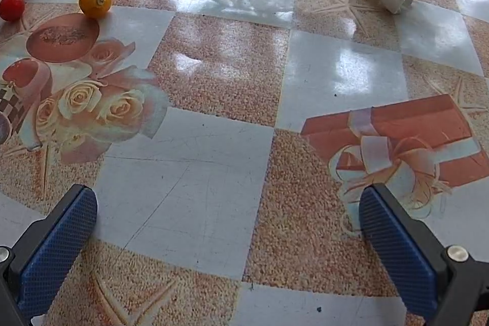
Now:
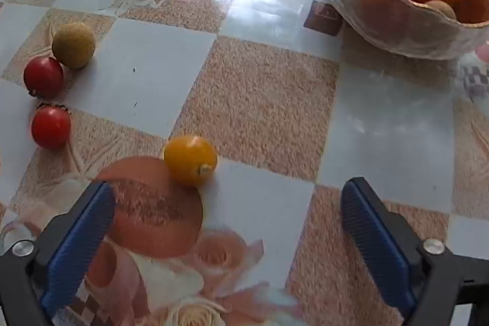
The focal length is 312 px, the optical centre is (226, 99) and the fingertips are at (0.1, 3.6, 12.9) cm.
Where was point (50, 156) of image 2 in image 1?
[7, 27]
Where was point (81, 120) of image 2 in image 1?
[32, 6]
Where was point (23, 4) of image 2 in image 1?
out of view
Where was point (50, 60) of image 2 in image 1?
out of view
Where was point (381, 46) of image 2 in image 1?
out of view
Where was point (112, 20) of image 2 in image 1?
out of view
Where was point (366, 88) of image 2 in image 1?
out of view
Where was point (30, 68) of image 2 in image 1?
out of view
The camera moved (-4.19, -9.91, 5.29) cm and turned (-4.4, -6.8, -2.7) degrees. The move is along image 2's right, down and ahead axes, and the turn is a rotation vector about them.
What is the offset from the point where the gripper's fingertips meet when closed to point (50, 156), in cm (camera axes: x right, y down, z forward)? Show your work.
In image 1: (7, 27)
Lens distortion: too large to triangulate
Depth ~ 13.4 cm
Right of the camera ~ -8.6 cm
Down from the camera ~ 2.8 cm
Offset = (right, down, depth) - fingertips = (-8.6, 2.8, 13.4) - (0.1, 3.6, 12.9) = (-8.7, -0.8, 0.5) cm
If I closed now, would that point be between the fingertips? no
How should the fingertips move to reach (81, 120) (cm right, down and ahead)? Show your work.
In image 1: (32, 6)
Lens distortion: too large to triangulate
Depth ~ 14.4 cm
Right of the camera ~ -7.2 cm
Down from the camera ~ 1.0 cm
Offset = (right, down, depth) - fingertips = (-7.2, 1.0, 14.4) - (0.1, 3.6, 12.9) = (-7.3, -2.6, 1.5) cm
If I closed now, would that point be between the fingertips? no
